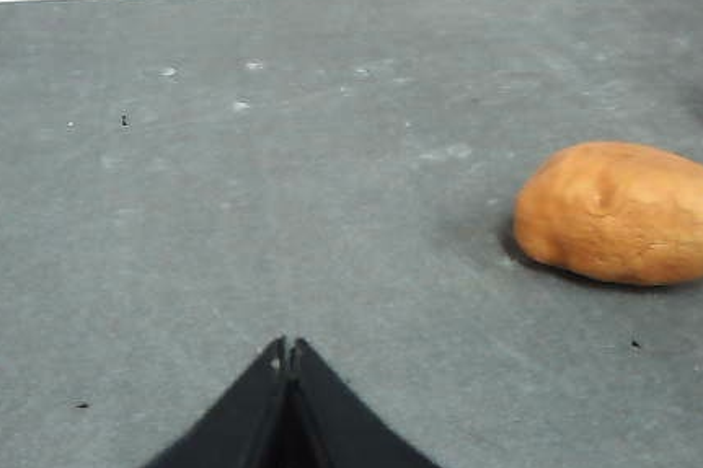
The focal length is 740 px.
**how far ahead along the gripper direction is the brown oval potato**
169 mm

**Right or left: which way to slide the gripper toward the brown oval potato?**
right

